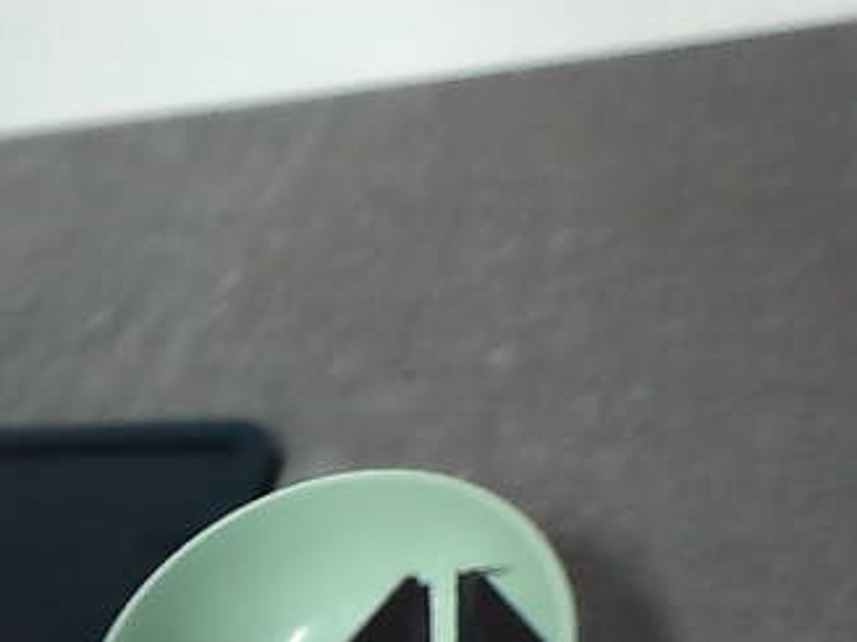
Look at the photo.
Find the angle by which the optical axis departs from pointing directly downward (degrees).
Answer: 55 degrees.
